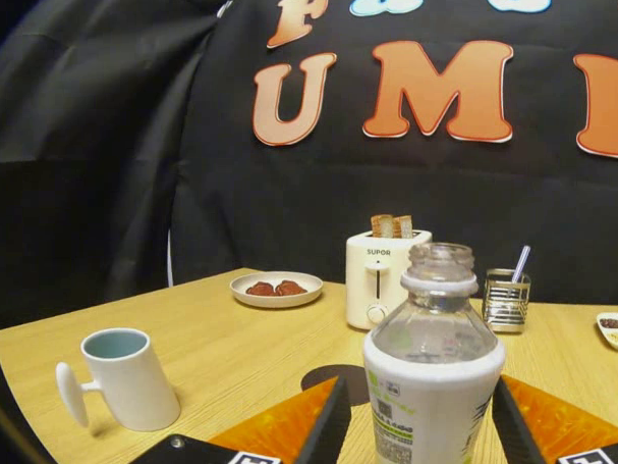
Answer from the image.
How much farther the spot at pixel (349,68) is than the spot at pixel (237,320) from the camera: 8.8 in.
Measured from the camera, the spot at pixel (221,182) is 41.7 in away.
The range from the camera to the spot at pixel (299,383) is 13.7 in.
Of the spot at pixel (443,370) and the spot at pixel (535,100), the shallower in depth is the spot at pixel (443,370).
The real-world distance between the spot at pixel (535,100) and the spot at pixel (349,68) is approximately 18.5 in.
